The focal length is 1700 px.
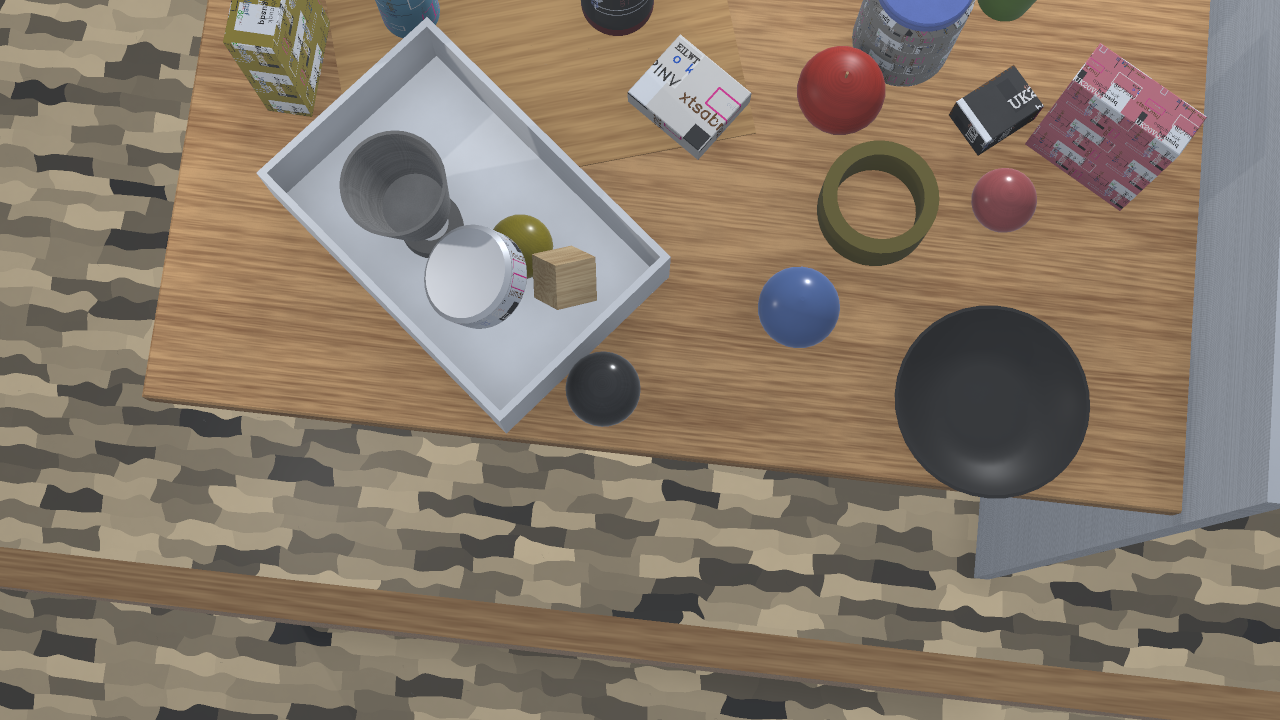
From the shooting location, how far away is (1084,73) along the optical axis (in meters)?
1.37

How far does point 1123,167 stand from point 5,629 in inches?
65.81

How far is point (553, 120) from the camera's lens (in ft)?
5.05

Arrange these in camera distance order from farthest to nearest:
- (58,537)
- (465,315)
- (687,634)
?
1. (58,537)
2. (465,315)
3. (687,634)

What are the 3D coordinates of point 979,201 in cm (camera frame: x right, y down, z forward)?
(29.6, -13.8, 148.6)

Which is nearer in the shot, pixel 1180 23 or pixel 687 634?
pixel 687 634

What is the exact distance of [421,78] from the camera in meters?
1.54

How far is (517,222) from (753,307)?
223 mm

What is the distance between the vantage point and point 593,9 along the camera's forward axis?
1.51 metres

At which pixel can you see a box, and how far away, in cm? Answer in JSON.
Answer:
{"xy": [279, 50], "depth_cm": 139.2}

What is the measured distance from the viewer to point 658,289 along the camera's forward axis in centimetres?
151.4

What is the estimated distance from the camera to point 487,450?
241.0cm

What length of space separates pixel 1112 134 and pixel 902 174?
0.631 feet

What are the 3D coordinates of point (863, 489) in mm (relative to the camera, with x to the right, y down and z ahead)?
(315, 182, 2402)

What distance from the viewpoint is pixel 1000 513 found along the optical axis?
224.8 cm

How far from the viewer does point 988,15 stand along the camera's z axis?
1.56 metres

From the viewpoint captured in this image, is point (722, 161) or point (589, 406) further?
point (722, 161)

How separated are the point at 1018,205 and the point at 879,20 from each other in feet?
0.66
